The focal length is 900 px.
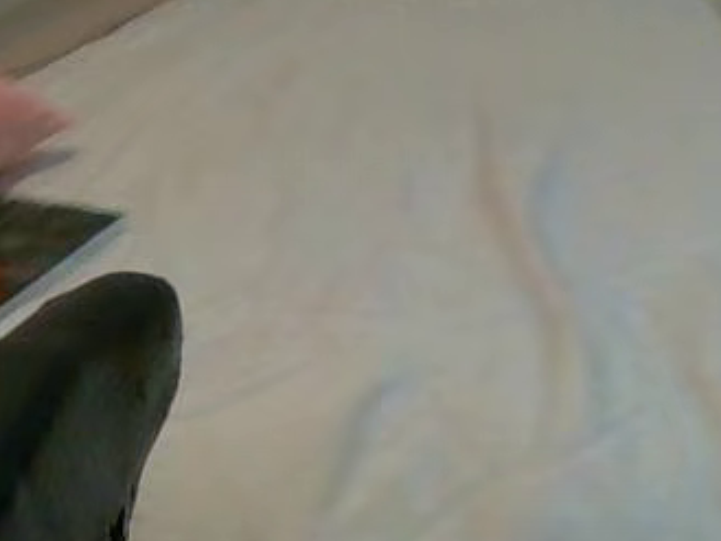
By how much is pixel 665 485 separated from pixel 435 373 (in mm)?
131

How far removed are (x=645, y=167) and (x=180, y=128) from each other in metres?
0.424

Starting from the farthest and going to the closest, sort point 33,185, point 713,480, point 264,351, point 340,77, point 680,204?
point 340,77 → point 33,185 → point 680,204 → point 264,351 → point 713,480

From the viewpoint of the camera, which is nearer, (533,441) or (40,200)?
(533,441)

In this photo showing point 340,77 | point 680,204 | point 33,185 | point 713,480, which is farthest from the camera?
point 340,77

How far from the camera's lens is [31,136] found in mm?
762

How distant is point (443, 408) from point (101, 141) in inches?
19.97

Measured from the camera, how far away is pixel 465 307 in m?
0.522

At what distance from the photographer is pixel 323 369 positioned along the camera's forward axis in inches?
19.12

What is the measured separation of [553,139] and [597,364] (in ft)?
1.009

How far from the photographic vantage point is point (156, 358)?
9.6cm

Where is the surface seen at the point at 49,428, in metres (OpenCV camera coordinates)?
(-0.024, 0.012, 0.069)

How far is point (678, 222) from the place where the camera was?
0.585 meters

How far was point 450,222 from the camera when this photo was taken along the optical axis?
2.028ft

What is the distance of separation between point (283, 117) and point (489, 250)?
0.334 m

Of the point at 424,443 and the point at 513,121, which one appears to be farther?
the point at 513,121

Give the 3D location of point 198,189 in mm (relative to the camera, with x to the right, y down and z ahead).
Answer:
(-128, -64, 712)

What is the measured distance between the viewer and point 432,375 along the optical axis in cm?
47.0

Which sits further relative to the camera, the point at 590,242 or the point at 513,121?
the point at 513,121

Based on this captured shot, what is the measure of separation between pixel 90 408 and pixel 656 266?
50.5cm

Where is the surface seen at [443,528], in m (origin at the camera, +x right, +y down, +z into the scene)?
(0.037, 0.115, 0.399)

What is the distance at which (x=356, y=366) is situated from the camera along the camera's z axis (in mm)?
485

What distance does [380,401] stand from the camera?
1.506 ft
